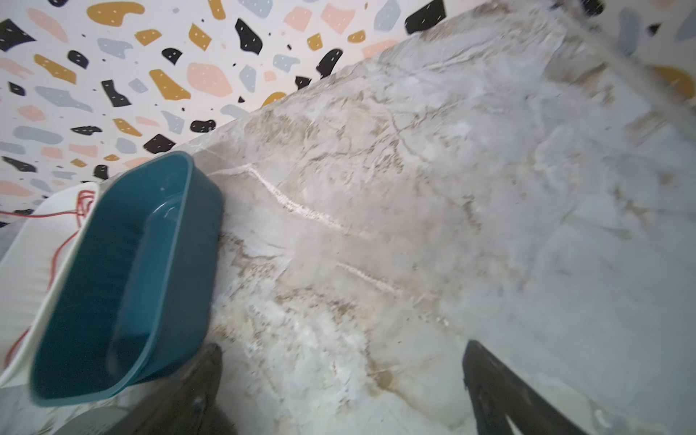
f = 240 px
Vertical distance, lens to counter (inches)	9
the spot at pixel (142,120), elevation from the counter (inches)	2
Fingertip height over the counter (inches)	5
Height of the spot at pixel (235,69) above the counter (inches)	2
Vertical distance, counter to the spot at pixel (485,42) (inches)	0
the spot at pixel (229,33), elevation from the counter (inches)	4
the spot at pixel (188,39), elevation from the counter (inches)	4
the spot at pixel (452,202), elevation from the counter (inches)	0
